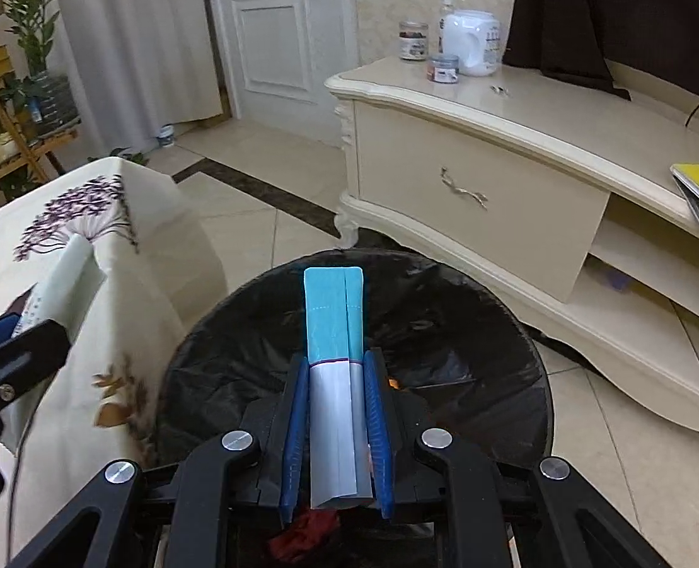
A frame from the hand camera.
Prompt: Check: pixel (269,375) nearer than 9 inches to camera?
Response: No.

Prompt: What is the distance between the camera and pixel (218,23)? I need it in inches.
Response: 64.4 inches.

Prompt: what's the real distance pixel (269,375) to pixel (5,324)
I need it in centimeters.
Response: 22.3 centimeters.

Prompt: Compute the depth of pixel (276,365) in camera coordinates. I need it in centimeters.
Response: 33.2 centimeters.

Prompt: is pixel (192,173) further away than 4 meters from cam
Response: No.

